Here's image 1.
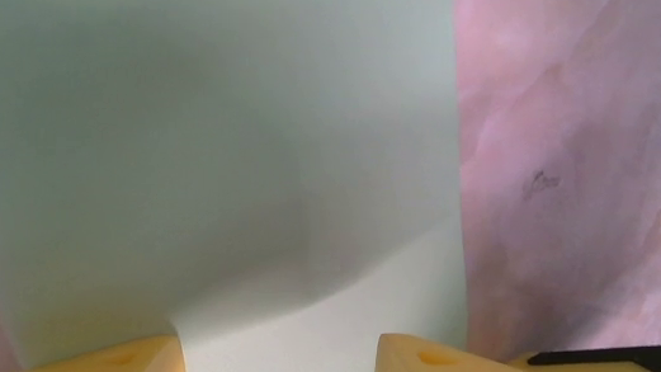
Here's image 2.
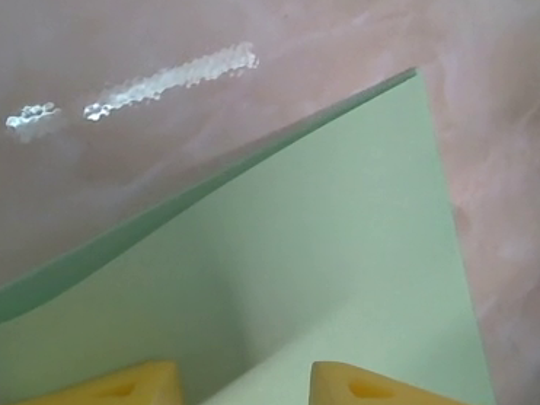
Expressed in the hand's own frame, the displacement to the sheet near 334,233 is 1.7 cm to the right, 1.5 cm up and 2.4 cm forward.
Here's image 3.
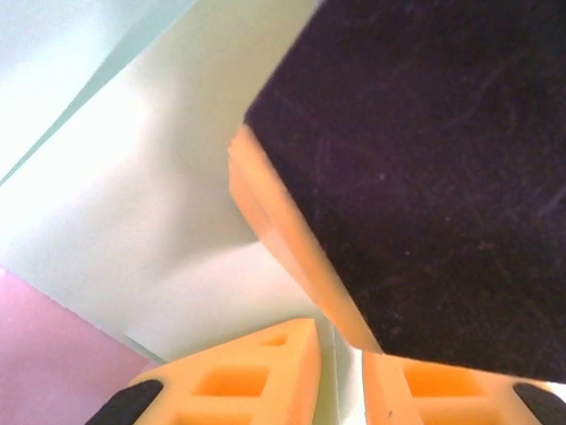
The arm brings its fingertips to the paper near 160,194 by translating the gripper 3.4 cm to the left, 3.6 cm up and 0.1 cm forward.
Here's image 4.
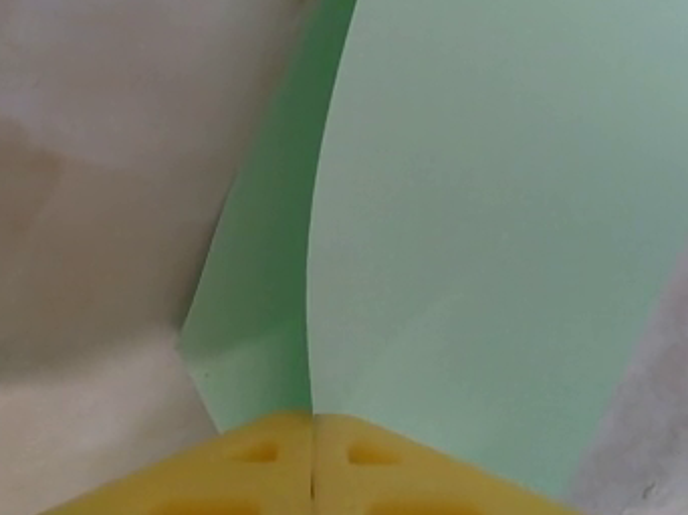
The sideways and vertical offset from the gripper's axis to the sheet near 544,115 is 3.5 cm to the right and 2.5 cm up.
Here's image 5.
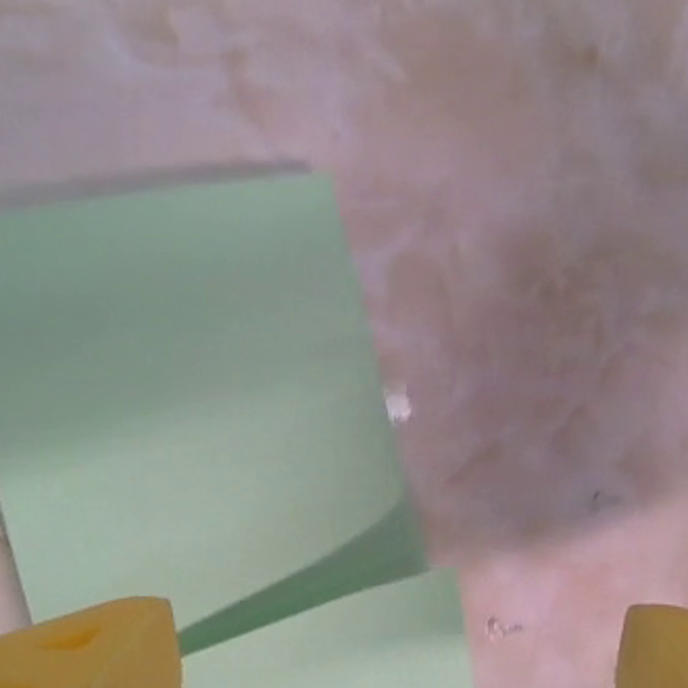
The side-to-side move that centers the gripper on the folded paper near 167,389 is 5.5 cm to the left.
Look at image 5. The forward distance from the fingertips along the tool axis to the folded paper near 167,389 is 9.9 cm.
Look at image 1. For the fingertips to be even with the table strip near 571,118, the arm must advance 5.2 cm.
